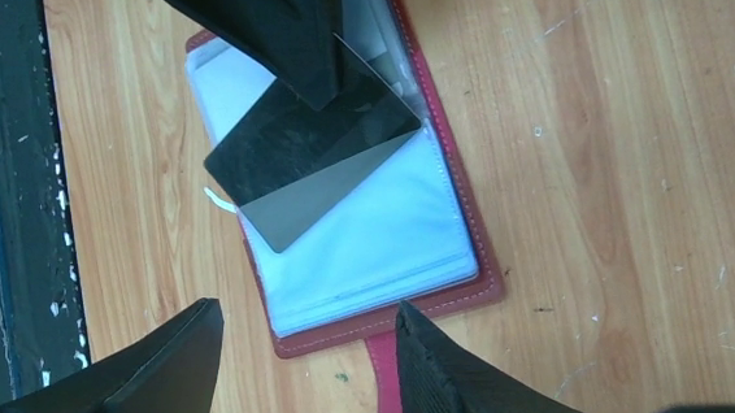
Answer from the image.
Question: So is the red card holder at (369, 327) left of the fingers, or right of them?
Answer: right

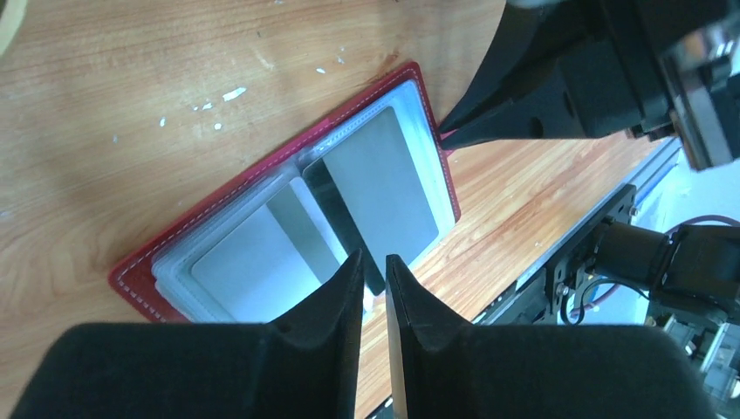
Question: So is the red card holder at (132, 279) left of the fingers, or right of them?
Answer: left

